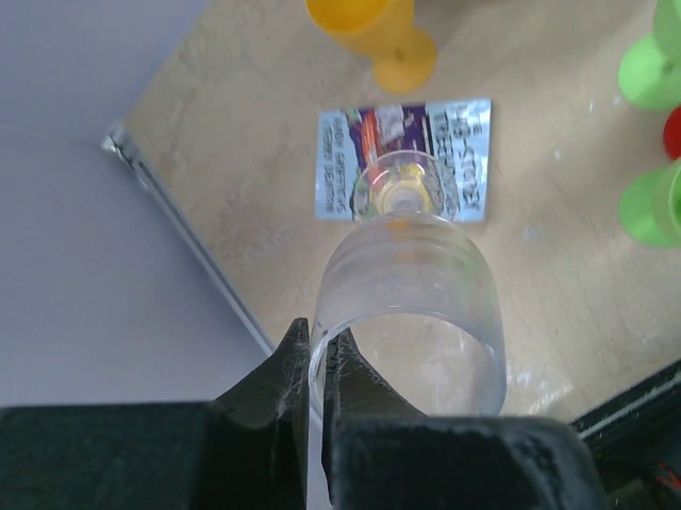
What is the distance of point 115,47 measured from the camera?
0.561m

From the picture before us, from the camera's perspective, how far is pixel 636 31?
1.289 ft

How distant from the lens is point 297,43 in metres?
0.527

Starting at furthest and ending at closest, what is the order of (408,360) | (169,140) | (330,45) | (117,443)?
1. (169,140)
2. (330,45)
3. (408,360)
4. (117,443)

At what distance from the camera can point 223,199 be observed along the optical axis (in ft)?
1.912

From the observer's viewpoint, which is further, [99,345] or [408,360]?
[99,345]

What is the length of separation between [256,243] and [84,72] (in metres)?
0.336

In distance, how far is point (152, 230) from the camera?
0.627m

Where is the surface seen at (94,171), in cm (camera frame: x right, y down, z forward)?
(-38.2, -13.2, 62.2)

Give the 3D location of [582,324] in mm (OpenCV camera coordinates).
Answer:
(245, 68, 424)

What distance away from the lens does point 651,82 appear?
0.387 metres

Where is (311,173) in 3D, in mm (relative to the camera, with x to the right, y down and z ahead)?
(-44, -109, 529)

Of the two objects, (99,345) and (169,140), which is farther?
(169,140)

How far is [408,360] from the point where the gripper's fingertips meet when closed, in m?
0.038

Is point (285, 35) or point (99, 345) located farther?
point (285, 35)

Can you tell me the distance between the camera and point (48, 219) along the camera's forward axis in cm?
49.9

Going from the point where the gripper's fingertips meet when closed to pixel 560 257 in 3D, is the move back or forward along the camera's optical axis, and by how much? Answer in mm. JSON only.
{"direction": "forward", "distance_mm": 281}

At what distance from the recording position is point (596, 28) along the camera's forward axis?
1.327 ft

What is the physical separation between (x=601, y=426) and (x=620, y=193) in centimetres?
23.8

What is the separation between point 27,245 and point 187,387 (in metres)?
0.238

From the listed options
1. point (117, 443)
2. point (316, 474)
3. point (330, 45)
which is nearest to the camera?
point (117, 443)

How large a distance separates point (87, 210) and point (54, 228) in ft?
0.217

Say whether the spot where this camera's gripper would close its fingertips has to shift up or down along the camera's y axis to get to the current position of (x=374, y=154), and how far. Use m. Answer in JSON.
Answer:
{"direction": "up", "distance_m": 0.145}

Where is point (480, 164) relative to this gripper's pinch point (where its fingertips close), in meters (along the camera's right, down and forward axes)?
(0.149, -0.124, 0.284)

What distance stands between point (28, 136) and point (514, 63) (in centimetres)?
64.0

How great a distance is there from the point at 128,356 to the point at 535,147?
49.4cm

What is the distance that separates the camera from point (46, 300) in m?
0.428
